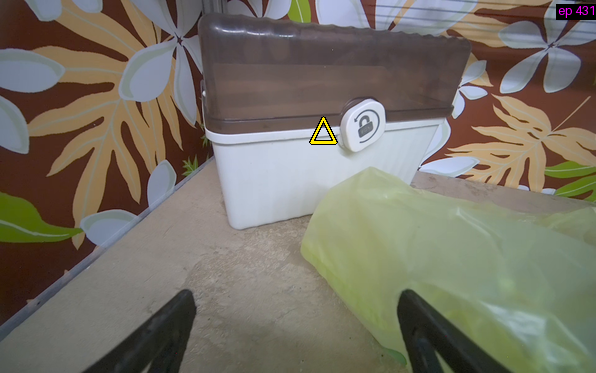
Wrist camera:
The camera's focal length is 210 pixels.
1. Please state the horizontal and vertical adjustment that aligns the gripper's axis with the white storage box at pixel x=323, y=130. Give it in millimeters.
29 right / 35 up
